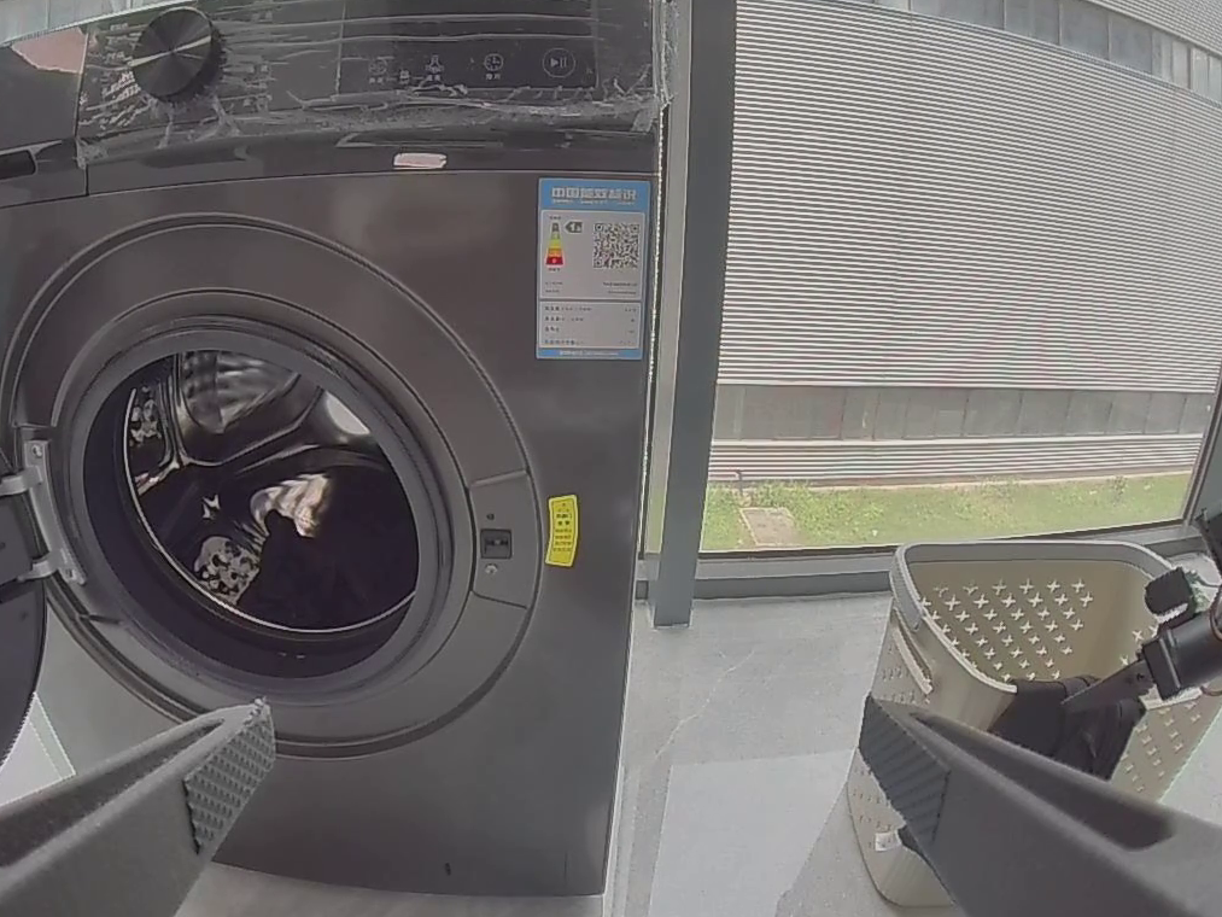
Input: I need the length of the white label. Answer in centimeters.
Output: Approx. 11 cm.
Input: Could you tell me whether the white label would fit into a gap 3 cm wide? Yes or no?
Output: No.
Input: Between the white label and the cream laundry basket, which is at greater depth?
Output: The cream laundry basket.
